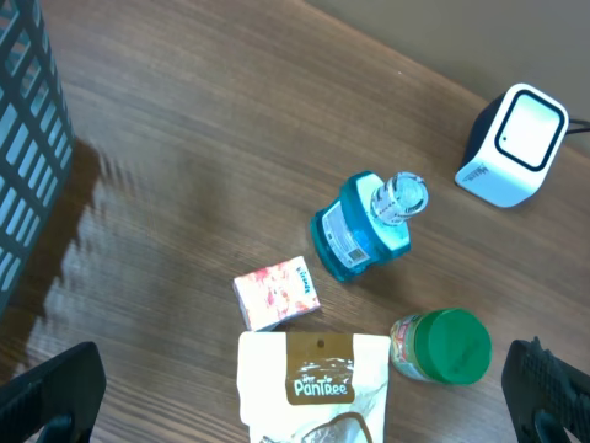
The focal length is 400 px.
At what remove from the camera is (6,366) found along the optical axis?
1.113 ft

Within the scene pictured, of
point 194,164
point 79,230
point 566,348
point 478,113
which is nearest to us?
point 79,230

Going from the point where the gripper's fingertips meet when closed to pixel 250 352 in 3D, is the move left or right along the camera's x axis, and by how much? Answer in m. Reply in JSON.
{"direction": "left", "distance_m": 0.042}

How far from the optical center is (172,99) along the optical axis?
0.449m

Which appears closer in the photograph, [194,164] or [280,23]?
[194,164]

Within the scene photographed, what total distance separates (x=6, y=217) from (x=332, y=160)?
320 millimetres

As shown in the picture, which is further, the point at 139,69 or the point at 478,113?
the point at 478,113

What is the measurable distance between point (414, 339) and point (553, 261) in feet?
0.897

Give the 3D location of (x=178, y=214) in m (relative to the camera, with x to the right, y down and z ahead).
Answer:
(-0.118, -0.007, 0.411)

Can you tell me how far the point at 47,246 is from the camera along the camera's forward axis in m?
0.374

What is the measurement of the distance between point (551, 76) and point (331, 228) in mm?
378

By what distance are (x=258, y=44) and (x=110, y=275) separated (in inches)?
12.70

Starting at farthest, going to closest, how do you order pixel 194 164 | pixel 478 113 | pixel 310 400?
pixel 478 113, pixel 194 164, pixel 310 400

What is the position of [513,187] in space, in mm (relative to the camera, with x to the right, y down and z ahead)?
(261, -40, 467)

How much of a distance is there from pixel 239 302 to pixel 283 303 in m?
0.043

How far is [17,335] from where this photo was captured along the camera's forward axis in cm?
34.8

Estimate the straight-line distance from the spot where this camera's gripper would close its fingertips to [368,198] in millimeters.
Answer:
230

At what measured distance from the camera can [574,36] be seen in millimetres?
453

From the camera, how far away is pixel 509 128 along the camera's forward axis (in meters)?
0.459

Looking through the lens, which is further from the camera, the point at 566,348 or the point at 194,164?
the point at 566,348

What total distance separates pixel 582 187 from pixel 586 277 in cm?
13.4

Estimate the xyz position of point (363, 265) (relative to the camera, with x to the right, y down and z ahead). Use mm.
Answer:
(64, 41, 371)

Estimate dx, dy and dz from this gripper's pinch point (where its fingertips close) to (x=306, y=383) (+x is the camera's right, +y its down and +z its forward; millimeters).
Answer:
(9, 113, 266)

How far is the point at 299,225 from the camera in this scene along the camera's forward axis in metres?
0.439

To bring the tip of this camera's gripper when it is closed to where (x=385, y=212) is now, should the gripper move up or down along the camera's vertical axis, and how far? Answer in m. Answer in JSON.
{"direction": "up", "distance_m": 0.040}

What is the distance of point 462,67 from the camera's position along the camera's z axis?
1.780 feet

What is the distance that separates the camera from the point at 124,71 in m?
0.445
